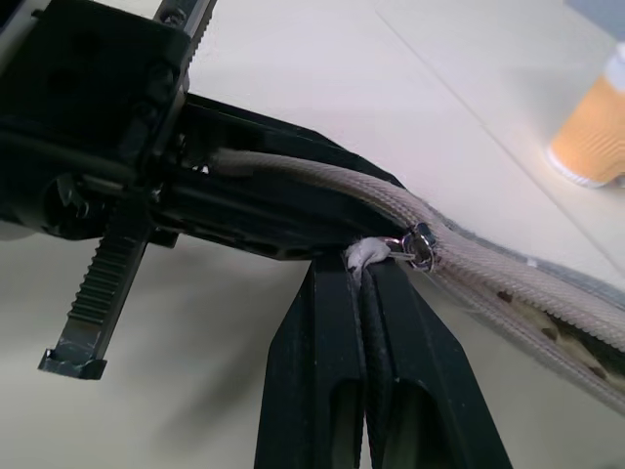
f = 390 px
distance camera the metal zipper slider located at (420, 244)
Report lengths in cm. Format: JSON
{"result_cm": 8.9}
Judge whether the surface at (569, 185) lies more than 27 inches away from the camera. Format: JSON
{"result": false}
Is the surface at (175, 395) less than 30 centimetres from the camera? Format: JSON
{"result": true}
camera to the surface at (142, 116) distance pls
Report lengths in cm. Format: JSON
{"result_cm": 7.6}
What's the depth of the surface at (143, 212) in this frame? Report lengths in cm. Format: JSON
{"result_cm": 9.1}
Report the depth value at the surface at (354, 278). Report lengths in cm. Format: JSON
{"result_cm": 7.7}
